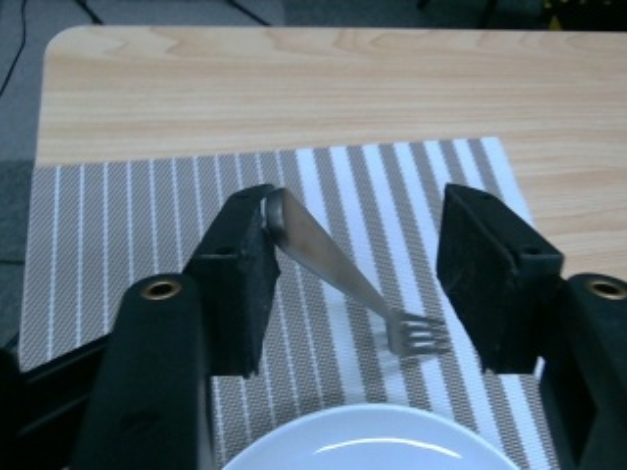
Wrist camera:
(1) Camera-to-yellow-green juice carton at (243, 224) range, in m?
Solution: Not in view
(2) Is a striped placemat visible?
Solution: Yes
